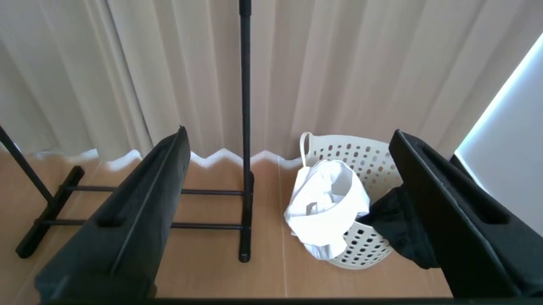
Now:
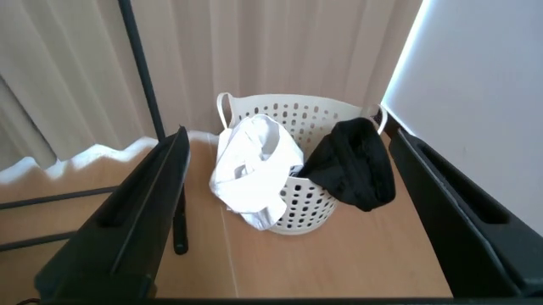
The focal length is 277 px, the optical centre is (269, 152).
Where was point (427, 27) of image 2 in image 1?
[521, 88]
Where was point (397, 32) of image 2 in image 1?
[485, 88]
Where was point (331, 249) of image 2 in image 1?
[379, 291]
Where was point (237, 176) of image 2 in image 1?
[308, 212]
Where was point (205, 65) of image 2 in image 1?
[290, 98]
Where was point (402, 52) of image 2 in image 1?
[488, 107]
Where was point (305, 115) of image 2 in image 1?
[375, 158]
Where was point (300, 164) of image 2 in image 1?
[366, 211]
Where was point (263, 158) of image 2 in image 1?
[333, 200]
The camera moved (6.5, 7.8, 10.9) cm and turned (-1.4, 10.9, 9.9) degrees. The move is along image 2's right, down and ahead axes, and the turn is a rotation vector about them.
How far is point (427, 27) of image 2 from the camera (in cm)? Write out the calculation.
Same point in image 1: (521, 88)
Lens distortion: small
Without the rotation = (521, 88) rotated by (1.4, -10.9, -9.9) degrees = (427, 57)
Disparity in y = 57 - 27 = 30 px
Pixels from centre = 57 - 152 = -95 px
Depth = (focal length * move down - pixels from centre * move ahead) / disparity = (277 * 7.8 - (-95) * 10.9) / 30 = (2160.6 - (-1035.5)) / 30 = 3196.1 / 30 = 106.5 cm
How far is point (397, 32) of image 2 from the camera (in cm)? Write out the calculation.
Same point in image 1: (485, 88)
Lens distortion: small
Without the rotation = (485, 88) rotated by (1.4, -10.9, -9.9) degrees = (399, 60)
Disparity in y = 60 - 32 = 28 px
Pixels from centre = 60 - 152 = -92 px
Depth = (focal length * move down - pixels from centre * move ahead) / disparity = (277 * 7.8 - (-92) * 10.9) / 28 = (2160.6 - (-1002.8)) / 28 = 3163.4 / 28 = 113.0 cm
